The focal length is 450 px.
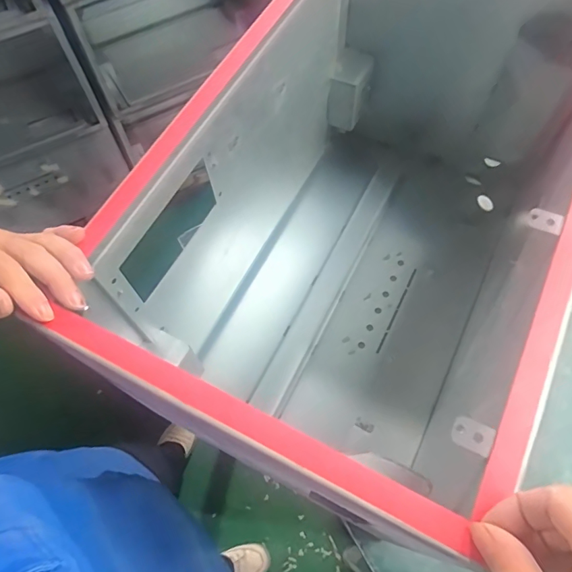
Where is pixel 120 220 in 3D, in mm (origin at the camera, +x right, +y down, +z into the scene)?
(-119, -46, 327)

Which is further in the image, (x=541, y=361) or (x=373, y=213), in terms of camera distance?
(x=373, y=213)

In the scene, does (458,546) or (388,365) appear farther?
(388,365)

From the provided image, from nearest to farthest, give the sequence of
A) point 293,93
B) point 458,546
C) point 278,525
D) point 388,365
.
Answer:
point 458,546, point 293,93, point 388,365, point 278,525

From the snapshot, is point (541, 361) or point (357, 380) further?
point (357, 380)

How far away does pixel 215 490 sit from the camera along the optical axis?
1.164 metres

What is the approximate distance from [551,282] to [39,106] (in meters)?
1.492

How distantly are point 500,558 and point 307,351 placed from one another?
0.393m

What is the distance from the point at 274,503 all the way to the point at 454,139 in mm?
961

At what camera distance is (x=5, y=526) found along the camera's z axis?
0.226m

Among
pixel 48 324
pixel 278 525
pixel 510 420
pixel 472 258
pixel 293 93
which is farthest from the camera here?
pixel 278 525

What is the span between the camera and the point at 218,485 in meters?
1.165

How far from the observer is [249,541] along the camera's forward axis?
112.0 centimetres

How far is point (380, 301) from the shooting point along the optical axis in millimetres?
615

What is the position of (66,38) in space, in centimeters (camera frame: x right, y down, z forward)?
(-49.7, -56.0, 104.8)

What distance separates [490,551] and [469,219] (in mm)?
552

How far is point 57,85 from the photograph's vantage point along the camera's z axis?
1299 mm

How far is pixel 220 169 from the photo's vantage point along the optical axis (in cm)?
43.4

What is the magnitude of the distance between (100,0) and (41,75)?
26.2cm

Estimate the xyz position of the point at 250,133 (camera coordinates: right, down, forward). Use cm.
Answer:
(-3.5, -15.1, 45.6)

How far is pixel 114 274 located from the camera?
346 millimetres

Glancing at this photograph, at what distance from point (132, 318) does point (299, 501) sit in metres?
0.961

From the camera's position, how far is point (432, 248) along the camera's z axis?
2.136 feet
